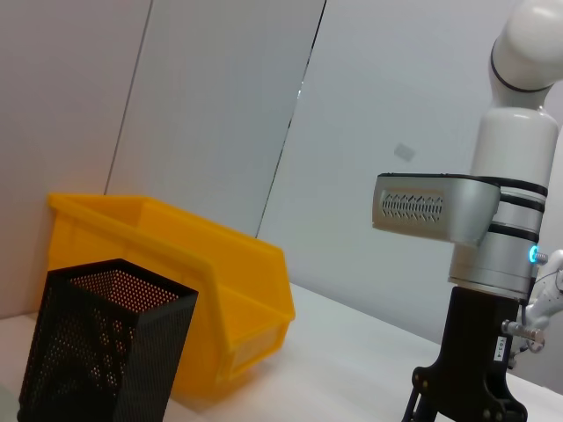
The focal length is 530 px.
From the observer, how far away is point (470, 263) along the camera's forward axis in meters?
0.399

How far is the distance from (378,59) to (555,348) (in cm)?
192.9

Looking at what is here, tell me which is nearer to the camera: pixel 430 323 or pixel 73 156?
pixel 73 156

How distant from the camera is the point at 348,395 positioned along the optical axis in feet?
1.809

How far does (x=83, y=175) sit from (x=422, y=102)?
54.6 cm

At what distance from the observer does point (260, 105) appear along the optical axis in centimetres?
80.6

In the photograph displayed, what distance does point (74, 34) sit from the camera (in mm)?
465

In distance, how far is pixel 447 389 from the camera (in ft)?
1.345

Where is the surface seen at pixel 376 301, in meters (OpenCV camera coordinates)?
(0.168, 0.146, 0.891)

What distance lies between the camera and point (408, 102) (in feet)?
2.811

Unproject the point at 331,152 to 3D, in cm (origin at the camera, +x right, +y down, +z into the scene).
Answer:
(9.4, -10.3, 90.1)

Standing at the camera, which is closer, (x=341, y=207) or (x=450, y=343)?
(x=450, y=343)

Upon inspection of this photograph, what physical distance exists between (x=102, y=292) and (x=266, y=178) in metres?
0.545

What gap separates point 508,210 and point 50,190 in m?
0.393

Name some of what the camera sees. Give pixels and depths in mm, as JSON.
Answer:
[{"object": "pen holder", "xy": [106, 344], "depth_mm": 326}]

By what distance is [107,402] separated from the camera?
0.328 metres

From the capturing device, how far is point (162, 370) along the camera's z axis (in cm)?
36.9

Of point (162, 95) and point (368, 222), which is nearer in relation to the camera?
point (162, 95)
